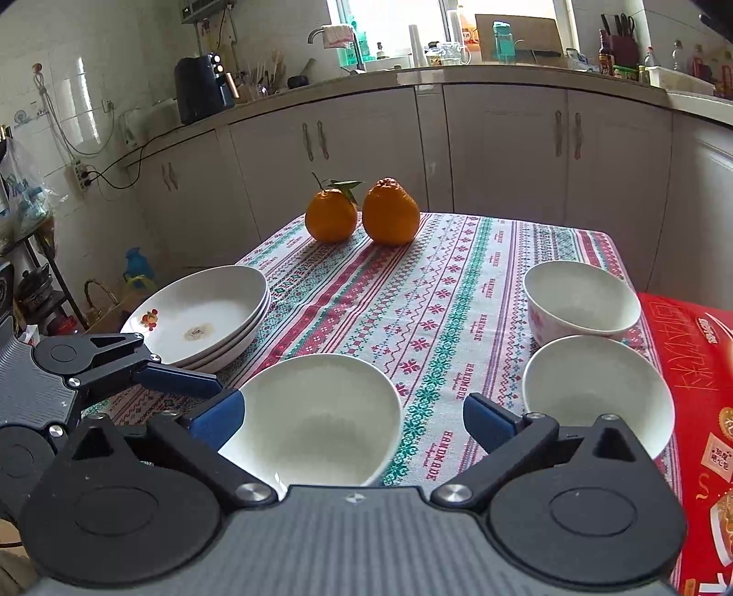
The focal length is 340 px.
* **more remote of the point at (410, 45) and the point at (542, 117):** the point at (410, 45)
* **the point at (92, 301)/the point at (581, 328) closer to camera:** the point at (581, 328)
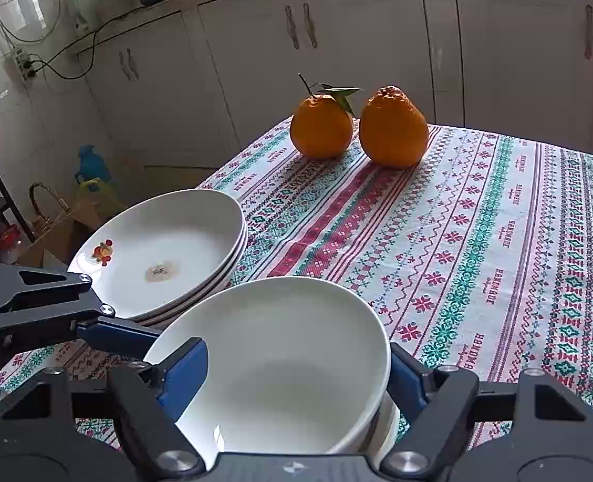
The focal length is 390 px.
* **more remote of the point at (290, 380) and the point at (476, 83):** the point at (476, 83)
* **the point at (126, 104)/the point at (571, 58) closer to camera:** the point at (571, 58)
